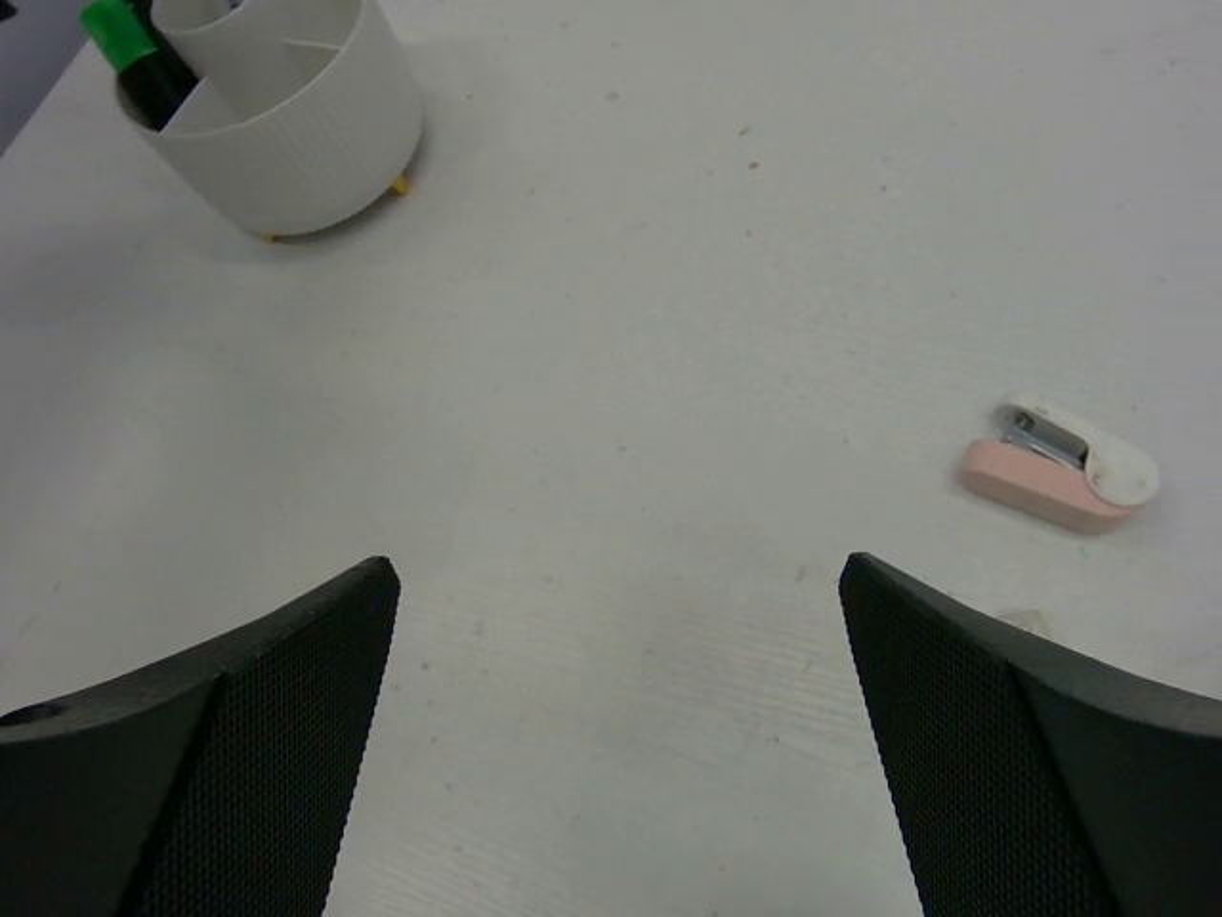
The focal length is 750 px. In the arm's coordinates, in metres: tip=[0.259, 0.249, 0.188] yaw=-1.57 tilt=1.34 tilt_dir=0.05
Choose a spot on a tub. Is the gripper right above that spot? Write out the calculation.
Tub: at (287, 115)
Where the gripper would land: (718, 703)
Gap right in the image ≈ -0.188 m
Gap up in the image ≈ 0.272 m
Image right, in the arm's axes = (cos(yaw), sin(yaw)) = (cos(-1.57), sin(-1.57)) = (0.001, -1.000)
Image up, in the arm's axes = (-sin(yaw), cos(yaw)) = (1.000, 0.001)
Move = gap right × image right + gap up × image up = -0.188 × (0.001, -1.000) + 0.272 × (1.000, 0.001) = (0.272, 0.188) m
Goal = tip + move = (0.259, 0.249) + (0.272, 0.188) = (0.531, 0.437) m
Distance to move = √(0.272² + 0.188²) = 0.331 m
Lined up (within 0.02 m)? 0.331 ≥ 0.02, so no
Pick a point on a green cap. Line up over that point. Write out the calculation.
Green cap: at (121, 33)
Where the gripper would land: (718, 703)
Gap right in the image ≈ -0.282 m
Gap up in the image ≈ 0.330 m
Image right, in the arm's axes = (cos(yaw), sin(yaw)) = (cos(-1.57), sin(-1.57)) = (0.001, -1.000)
Image up, in the arm's axes = (-sin(yaw), cos(yaw)) = (1.000, 0.001)
Move = gap right × image right + gap up × image up = -0.282 × (0.001, -1.000) + 0.330 × (1.000, 0.001) = (0.330, 0.282) m
Goal = tip + move = (0.259, 0.249) + (0.330, 0.282) = (0.589, 0.531) m
Distance to move = √(0.330² + 0.282²) = 0.434 m
Lined up before moving (within 0.02 m)? 0.434 ≥ 0.02, so no
